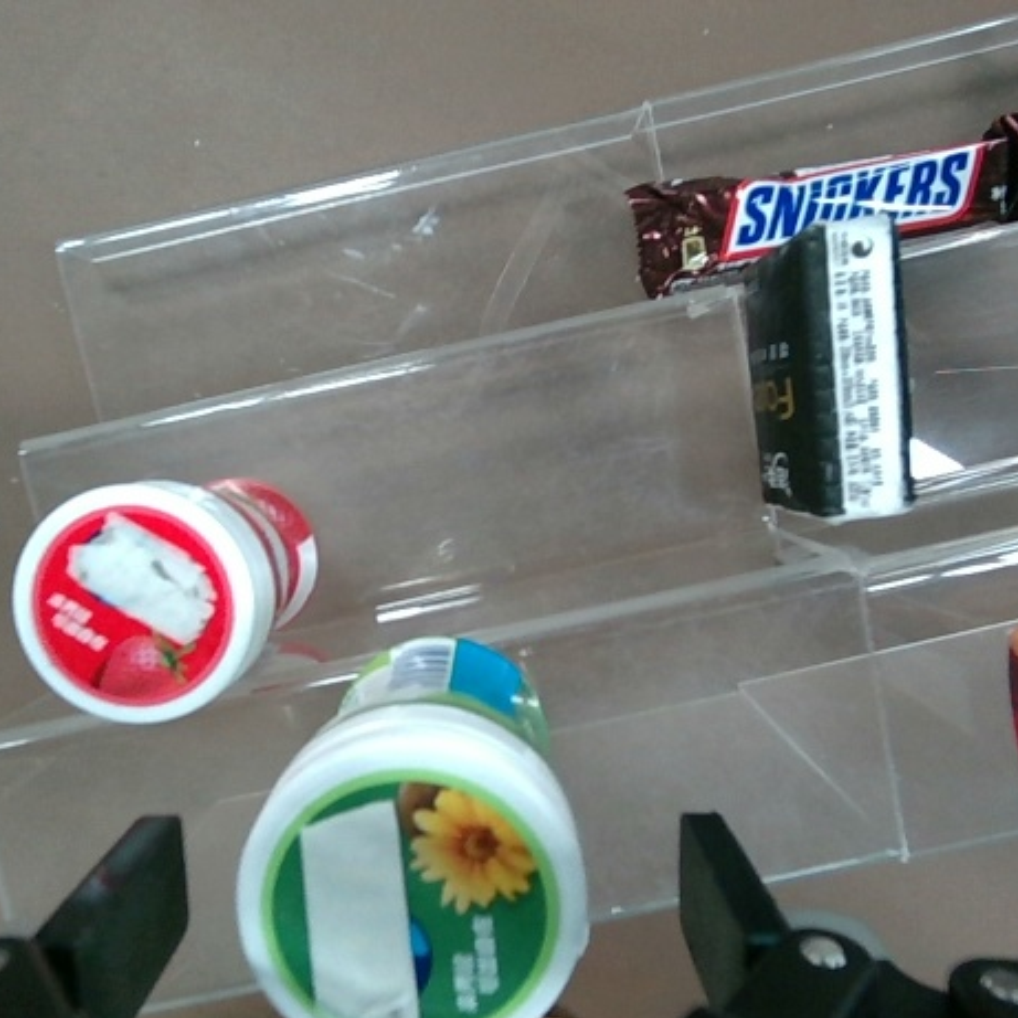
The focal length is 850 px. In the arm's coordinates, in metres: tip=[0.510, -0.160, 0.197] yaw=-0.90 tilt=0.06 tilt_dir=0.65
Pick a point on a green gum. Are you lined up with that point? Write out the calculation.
Green gum: pixel (414, 884)
Where the gripper would land: (436, 823)
Gap right in the image ≈ -0.002 m
Gap up in the image ≈ 0.001 m
Image right, in the arm's axes = (cos(yaw), sin(yaw)) = (cos(-0.90), sin(-0.90)) = (0.622, -0.783)
Image up, in the arm's axes = (-sin(yaw), cos(yaw)) = (0.783, 0.622)
Move = gap right * image right + gap up * image up = -0.002 * (0.622, -0.783) + 0.001 * (0.783, 0.622) = (0.000, 0.002) m
Target = tip + move = (0.510, -0.160) + (0.000, 0.002) = (0.510, -0.158) m
Length of the move = sqrt(0.000^2 + 0.002^2) = 0.002 m
Lined up (within 0.02 m)? 0.002 < 0.02, so yes
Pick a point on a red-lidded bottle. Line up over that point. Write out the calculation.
Red-lidded bottle: pixel (151, 597)
Where the gripper would land: (436, 823)
Gap right in the image ≈ -0.065 m
Gap up in the image ≈ 0.037 m
Image right, in the arm's axes = (cos(yaw), sin(yaw)) = (cos(-0.90), sin(-0.90)) = (0.622, -0.783)
Image up, in the arm's axes = (-sin(yaw), cos(yaw)) = (0.783, 0.622)
Move = gap right * image right + gap up * image up = -0.065 * (0.622, -0.783) + 0.037 * (0.783, 0.622) = (-0.011, 0.074) m
Target = tip + move = (0.510, -0.160) + (-0.011, 0.074) = (0.499, -0.086) m
Length of the move = sqrt((-0.011)^2 + 0.074^2) = 0.075 m
Lined up before moving (within 0.02 m)? 0.075 >= 0.02, so no
